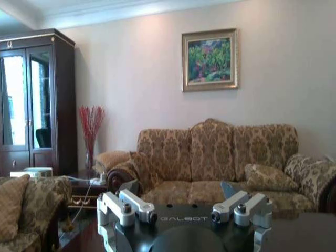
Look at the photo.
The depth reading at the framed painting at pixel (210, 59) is 2.44 m.
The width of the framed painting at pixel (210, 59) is 0.78 m.
